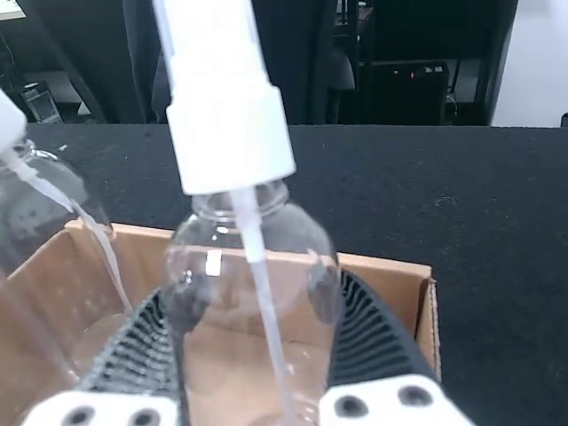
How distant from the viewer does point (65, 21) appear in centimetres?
54.6

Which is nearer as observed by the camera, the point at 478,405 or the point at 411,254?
the point at 478,405

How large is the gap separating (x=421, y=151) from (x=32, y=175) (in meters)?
0.222

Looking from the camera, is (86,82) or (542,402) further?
(86,82)

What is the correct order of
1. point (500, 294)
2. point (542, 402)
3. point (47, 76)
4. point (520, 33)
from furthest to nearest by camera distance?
point (47, 76) > point (520, 33) > point (500, 294) > point (542, 402)

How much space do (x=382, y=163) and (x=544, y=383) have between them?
15.2 centimetres

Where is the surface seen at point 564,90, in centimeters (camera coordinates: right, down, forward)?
(92.7, -38.1, 131.1)

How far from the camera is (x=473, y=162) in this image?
0.251m

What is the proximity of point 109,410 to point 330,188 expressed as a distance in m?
0.192

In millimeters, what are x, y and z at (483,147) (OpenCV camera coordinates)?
(132, -39, 263)

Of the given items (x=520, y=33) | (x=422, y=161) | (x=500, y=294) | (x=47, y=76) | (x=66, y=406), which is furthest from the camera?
(x=47, y=76)

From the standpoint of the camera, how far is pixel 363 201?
0.769 ft

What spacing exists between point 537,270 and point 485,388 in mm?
67

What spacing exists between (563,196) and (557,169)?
2.6cm

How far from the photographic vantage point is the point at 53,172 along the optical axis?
0.466ft

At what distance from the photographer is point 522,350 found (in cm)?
15.4

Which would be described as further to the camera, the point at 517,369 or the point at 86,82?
the point at 86,82

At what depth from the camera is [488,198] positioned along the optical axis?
0.732 feet

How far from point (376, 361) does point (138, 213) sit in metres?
0.191

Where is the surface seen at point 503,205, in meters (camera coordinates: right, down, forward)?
(0.120, -0.001, 0.217)

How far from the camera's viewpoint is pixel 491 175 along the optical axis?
239 mm

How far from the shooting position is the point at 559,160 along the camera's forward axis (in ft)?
0.797

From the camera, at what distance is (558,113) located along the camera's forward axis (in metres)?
1.352
